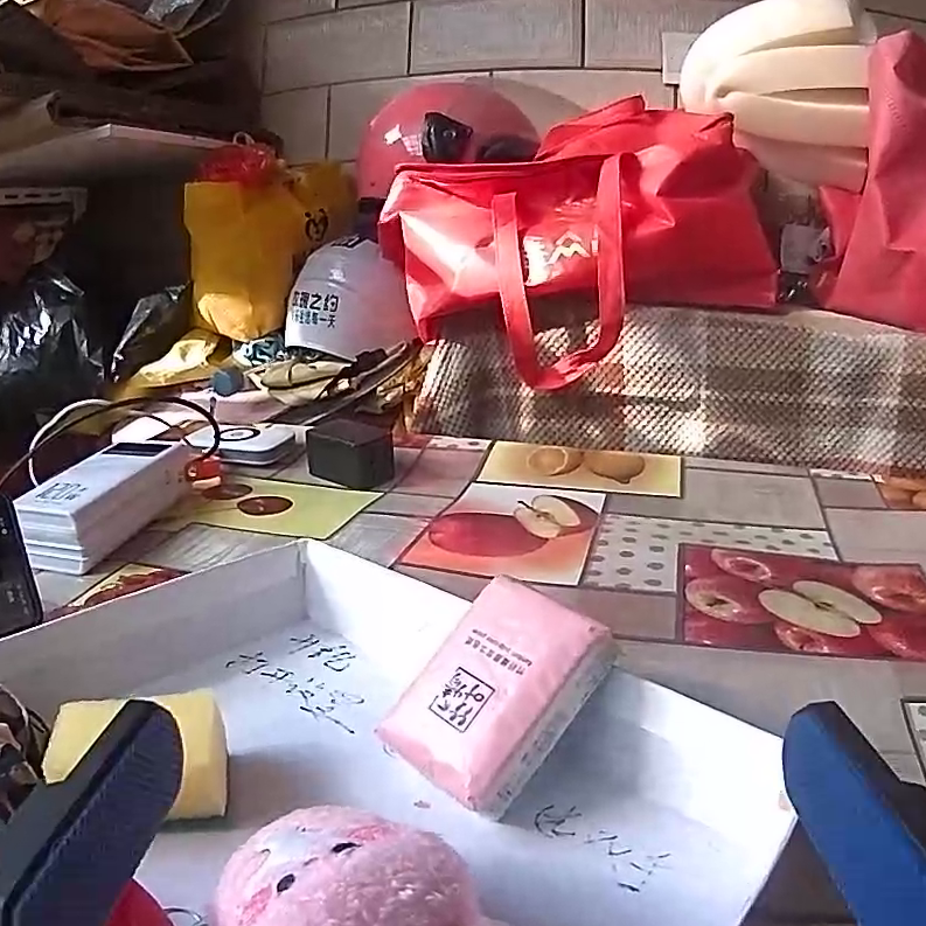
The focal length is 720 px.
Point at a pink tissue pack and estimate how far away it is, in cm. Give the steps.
Pixel: (487, 709)
Edges: (432, 781), (564, 608)
Size in the image = √((564 - 432)² + (781 - 608)²) = 218 px
True size ≈ 7.0 cm
Depth = focal length · true size / size in the image = 720 · 7.0 / 218 = 23.1 cm
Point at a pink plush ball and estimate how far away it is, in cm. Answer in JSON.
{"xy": [338, 910], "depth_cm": 12.9}
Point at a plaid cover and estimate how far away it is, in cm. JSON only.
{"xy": [772, 388], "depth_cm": 66.0}
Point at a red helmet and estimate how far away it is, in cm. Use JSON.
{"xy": [447, 119], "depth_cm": 78.8}
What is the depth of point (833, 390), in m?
0.636
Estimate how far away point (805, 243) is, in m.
0.760
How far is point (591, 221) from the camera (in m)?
0.655
